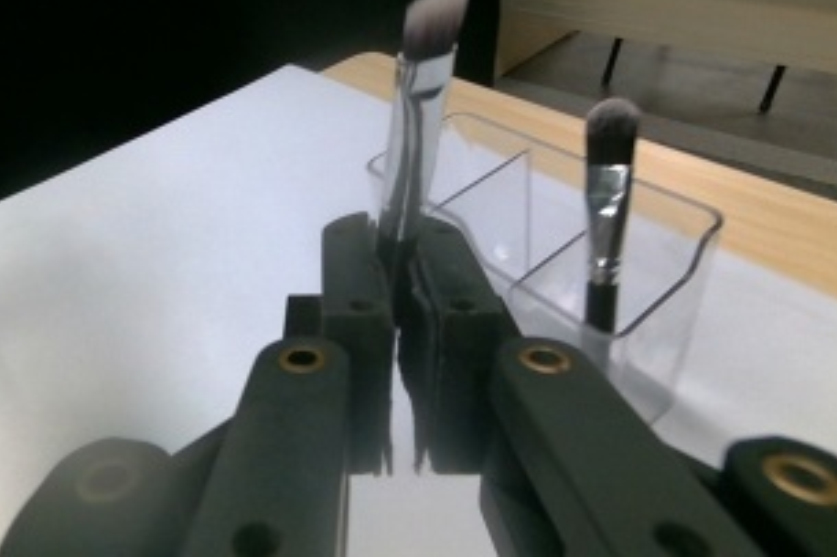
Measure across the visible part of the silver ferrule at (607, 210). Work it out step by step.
Actual size ~ 4.5 cm
Edge pixels: (607, 166), (607, 283)
Apparent size = 283 - 166 = 117 px
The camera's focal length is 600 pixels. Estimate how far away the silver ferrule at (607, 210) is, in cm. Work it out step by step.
Depth = focal length * actual size / apparent size = 600 * 4.5 / 117 = 23.1 cm
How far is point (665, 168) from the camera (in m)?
0.414
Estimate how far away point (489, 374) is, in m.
0.077
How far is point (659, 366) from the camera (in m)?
0.222
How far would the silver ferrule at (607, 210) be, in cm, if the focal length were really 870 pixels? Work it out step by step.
Depth = focal length * actual size / apparent size = 870 * 4.5 / 117 = 33.5 cm
